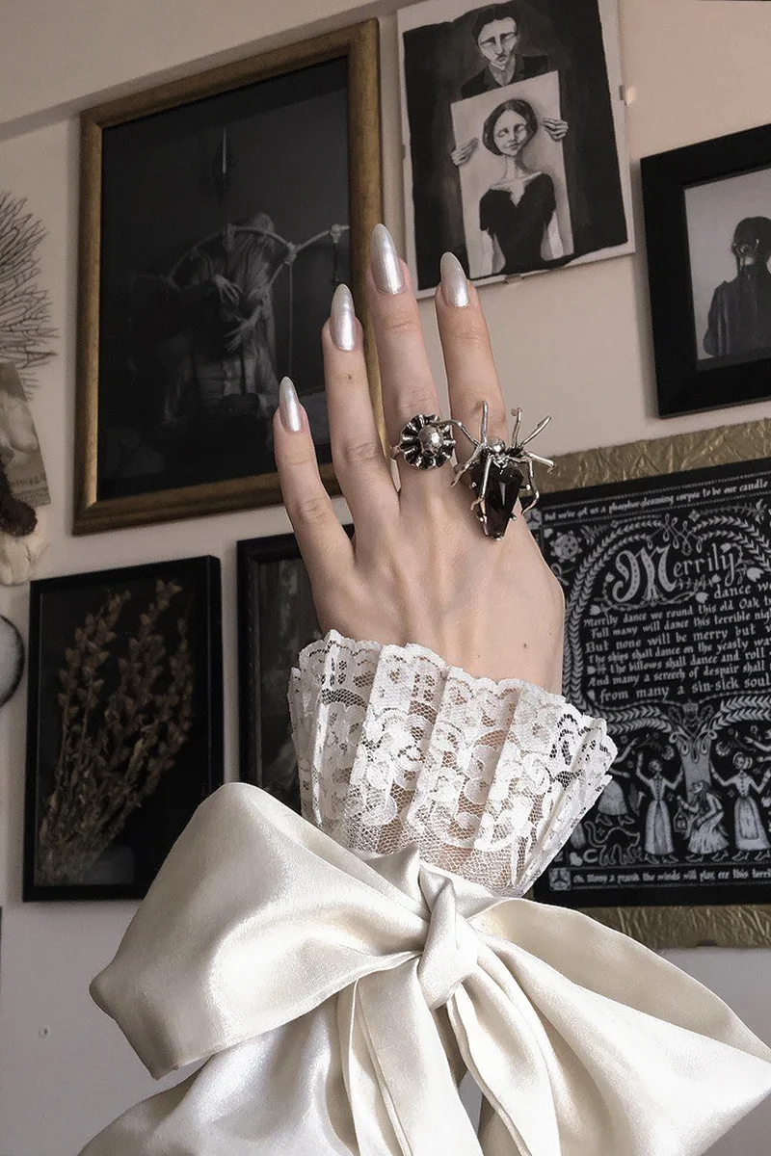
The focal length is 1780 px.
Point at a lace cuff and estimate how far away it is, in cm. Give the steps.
Position in the image: (441, 761)
Endpoints: (289, 703), (585, 809)
Span in pixels = √((585 − 289)² + (809 − 703)²) = 314 px
Real span ≈ 16.2 cm
Distance = focal length × real span ÷ span in pixels = 1780 × 16.2 ÷ 314 = 91.8 cm
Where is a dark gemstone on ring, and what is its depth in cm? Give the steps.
Position in the image: (497, 493)
Endpoints: (494, 538), (498, 461)
Span in pixels = √((498 − 494)² + (538 − 461)²) = 77 px
Real span ≈ 4.1 cm
Distance = focal length × real span ÷ span in pixels = 1780 × 4.1 ÷ 77 = 94.8 cm
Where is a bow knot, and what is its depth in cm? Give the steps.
Position in the image: (445, 944)
Endpoints: (445, 880), (445, 1002)
Span in pixels = 1002 − 880 = 122 px
Real span ≈ 5.8 cm
Distance = focal length × real span ÷ span in pixels = 1780 × 5.8 ÷ 122 = 84.6 cm
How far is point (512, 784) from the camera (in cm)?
91.3
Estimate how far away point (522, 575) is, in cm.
96.4
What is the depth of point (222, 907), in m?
0.825
